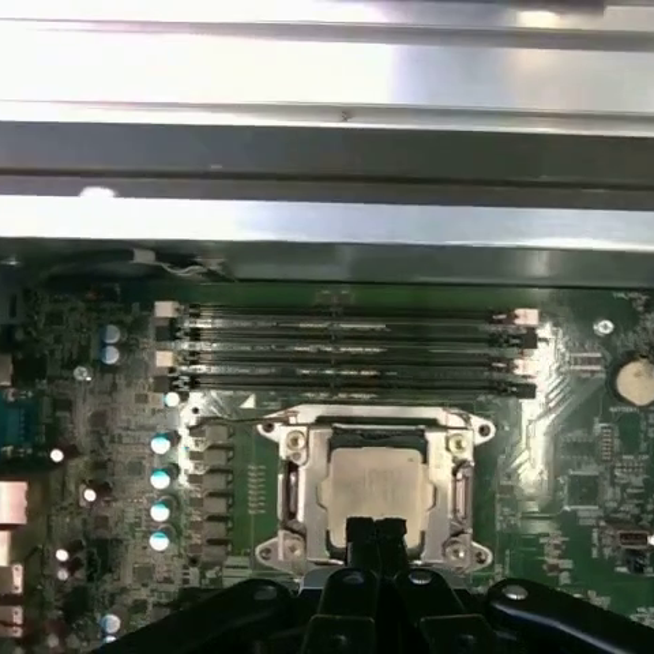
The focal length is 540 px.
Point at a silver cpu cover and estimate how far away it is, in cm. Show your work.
Pixel: (364, 462)
Edges: (280, 489), (471, 491)
Apparent size = sqrt((471 - 280)**2 + (491 - 489)**2) = 191 px
Real size ~ 8.1 cm
Depth = focal length * real size / apparent size = 540 * 8.1 / 191 = 22.9 cm
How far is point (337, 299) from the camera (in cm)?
23.4
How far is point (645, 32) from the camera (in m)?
0.263
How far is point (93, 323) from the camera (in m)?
0.235
